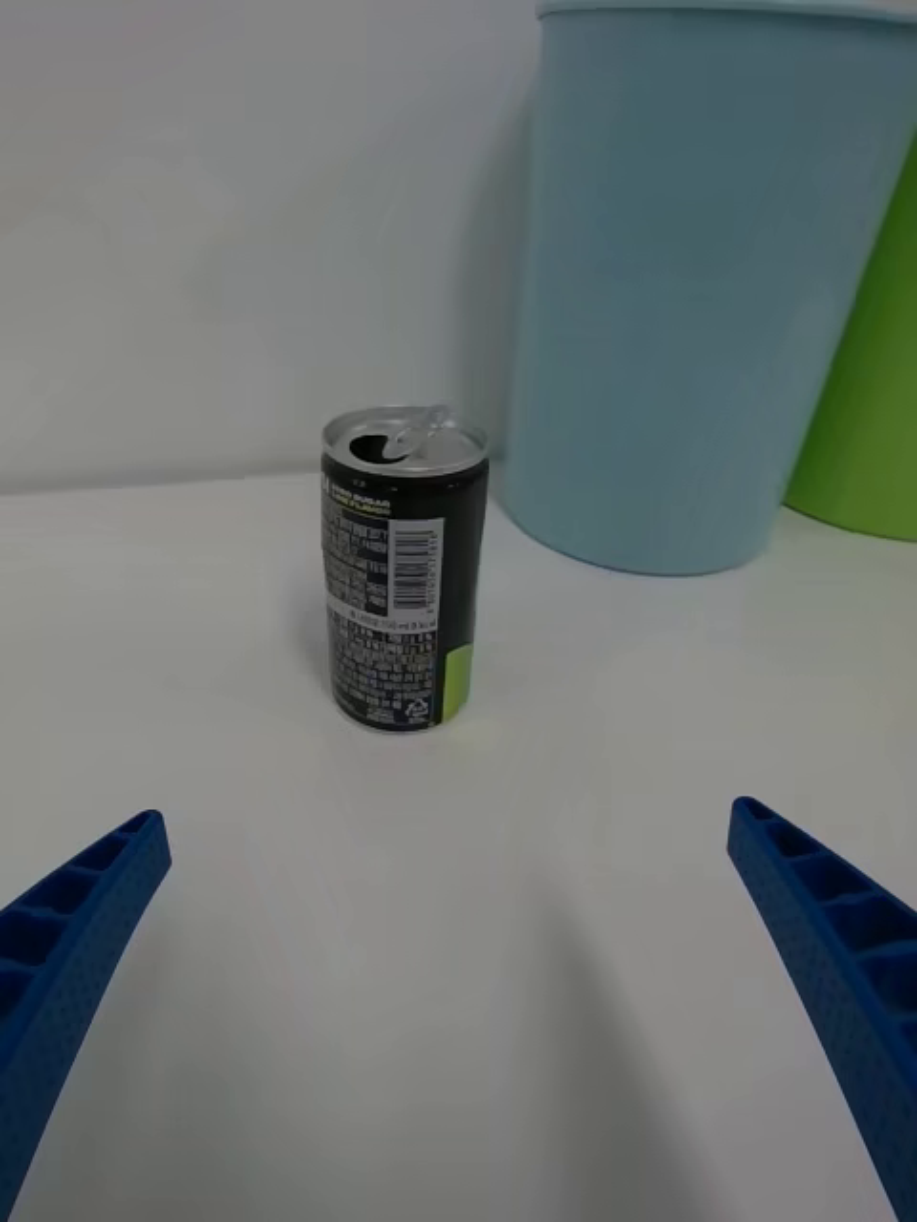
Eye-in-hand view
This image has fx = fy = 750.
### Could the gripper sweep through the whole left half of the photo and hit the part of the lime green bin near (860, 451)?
No.

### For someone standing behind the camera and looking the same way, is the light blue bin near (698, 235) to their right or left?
Right.

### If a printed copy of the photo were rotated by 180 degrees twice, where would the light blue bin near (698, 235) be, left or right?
Right.

